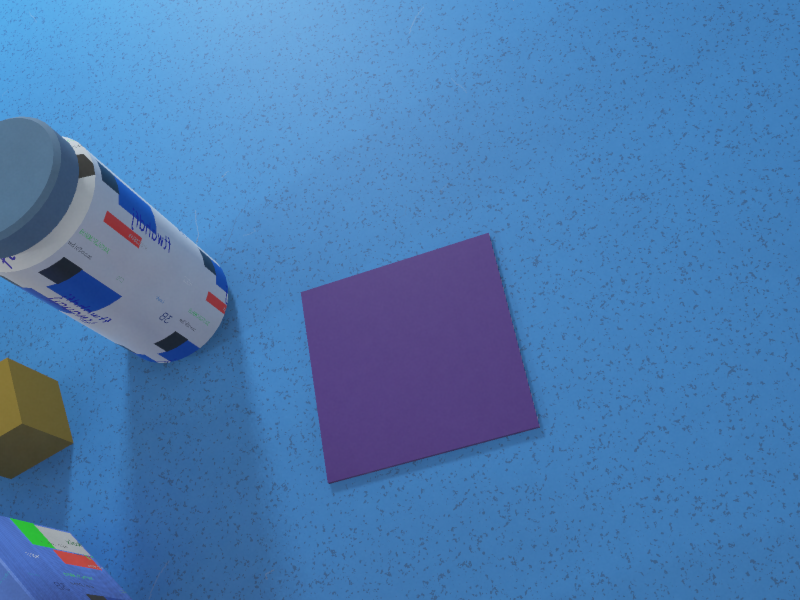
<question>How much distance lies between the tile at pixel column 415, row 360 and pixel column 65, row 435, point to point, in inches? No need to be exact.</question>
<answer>About 7 inches apart.</answer>
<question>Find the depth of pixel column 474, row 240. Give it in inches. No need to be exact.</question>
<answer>It's 16 inches away.</answer>
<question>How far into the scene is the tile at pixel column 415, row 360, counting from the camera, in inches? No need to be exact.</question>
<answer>16 inches.</answer>
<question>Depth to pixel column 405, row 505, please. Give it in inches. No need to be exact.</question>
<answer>Its depth is about 15 inches.</answer>
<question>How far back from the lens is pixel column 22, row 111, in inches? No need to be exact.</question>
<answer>Roughly 22 inches.</answer>
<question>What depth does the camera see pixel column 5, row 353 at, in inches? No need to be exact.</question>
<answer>Its depth is about 19 inches.</answer>
